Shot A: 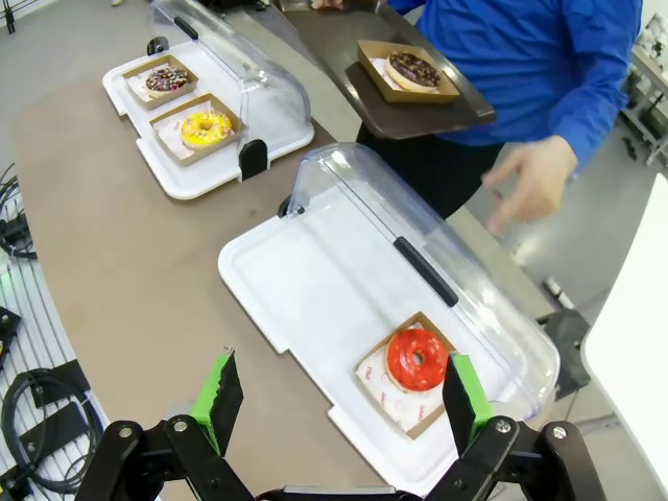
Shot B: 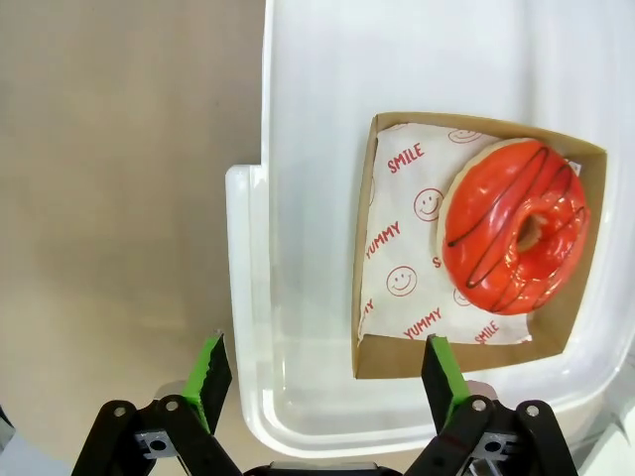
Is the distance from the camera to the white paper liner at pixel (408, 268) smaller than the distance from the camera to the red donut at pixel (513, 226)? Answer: No
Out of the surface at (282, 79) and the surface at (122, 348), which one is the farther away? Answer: The surface at (122, 348)
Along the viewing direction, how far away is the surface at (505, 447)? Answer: 8.3 centimetres
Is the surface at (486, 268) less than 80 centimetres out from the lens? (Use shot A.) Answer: Yes
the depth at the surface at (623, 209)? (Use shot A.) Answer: 233.2 centimetres
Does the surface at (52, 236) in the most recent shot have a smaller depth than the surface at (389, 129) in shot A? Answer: Yes
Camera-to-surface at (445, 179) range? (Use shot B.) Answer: 18.0 centimetres
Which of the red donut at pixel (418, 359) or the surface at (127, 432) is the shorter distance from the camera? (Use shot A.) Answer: The surface at (127, 432)
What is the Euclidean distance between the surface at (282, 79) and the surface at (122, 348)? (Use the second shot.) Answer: 18.9 centimetres
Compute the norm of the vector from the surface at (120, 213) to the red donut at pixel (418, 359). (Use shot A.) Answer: 52.6 centimetres
